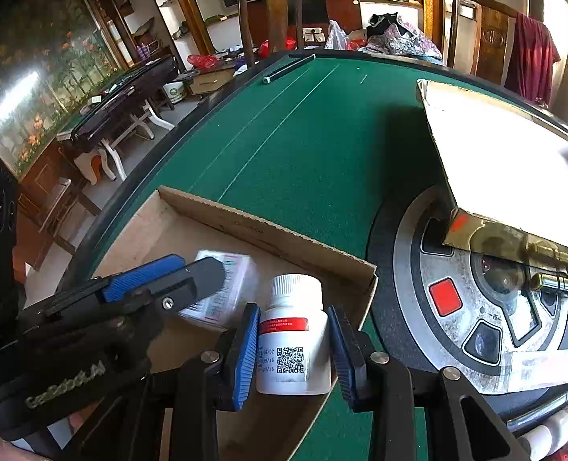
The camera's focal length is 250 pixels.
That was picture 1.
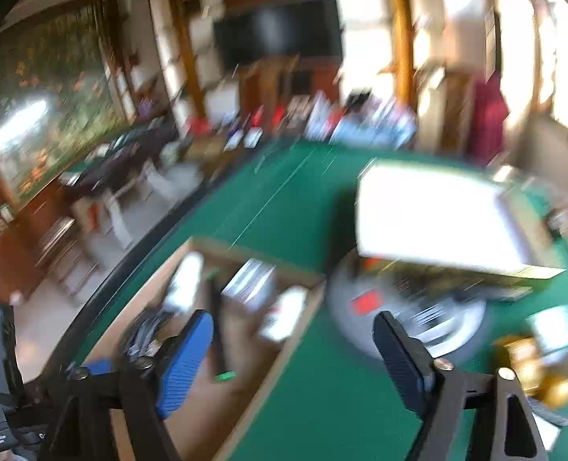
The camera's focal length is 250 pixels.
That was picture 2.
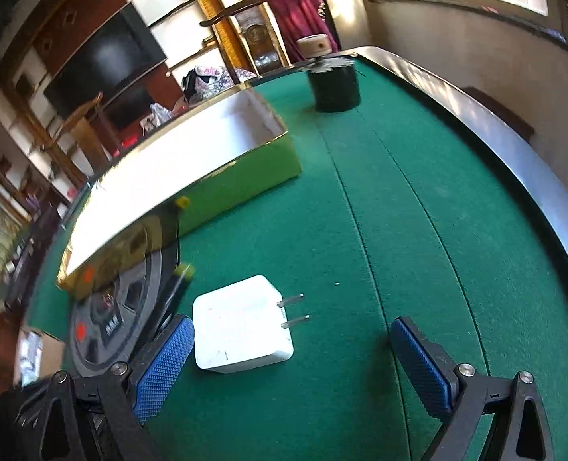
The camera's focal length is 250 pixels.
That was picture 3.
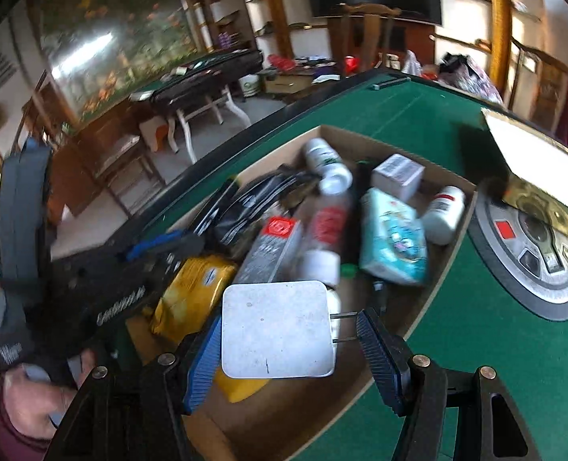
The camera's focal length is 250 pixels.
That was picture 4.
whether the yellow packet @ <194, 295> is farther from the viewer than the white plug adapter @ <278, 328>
yes
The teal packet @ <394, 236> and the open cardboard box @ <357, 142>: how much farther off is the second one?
9.5 cm
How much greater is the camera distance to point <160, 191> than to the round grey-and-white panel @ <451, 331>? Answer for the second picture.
169.4 cm
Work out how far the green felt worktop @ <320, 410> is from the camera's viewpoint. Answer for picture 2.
17.4 cm
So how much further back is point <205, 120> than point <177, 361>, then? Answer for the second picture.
253.4 cm
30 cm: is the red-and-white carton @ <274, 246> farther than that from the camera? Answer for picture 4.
no
